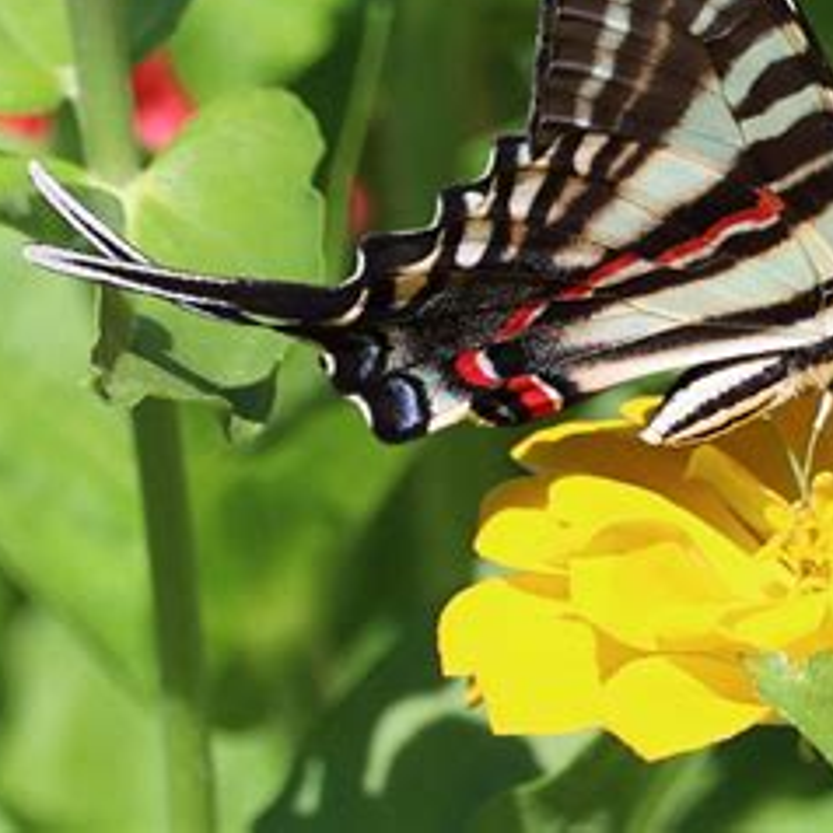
Next: the spot at (659, 460) or the spot at (61, 463), which is closer to the camera?
the spot at (659, 460)
How much distance separates the camera from the green leaf near (222, 232)? Write numbers in words.
thirteen inches
Is the zebra swallowtail butterfly near (610, 187) less than 7.3 inches from the camera? True or false?
false
please estimate depth for the spot at (120, 166)
Write numbers in words.
thirteen inches
Find the distance between the spot at (337, 579) and the camera. Write numbers in words.
sixteen inches
Taking depth into account, what's the distance between the green leaf near (222, 232) and the zebra swallowtail butterfly near (610, 187)? Write numbers in words.
one inch
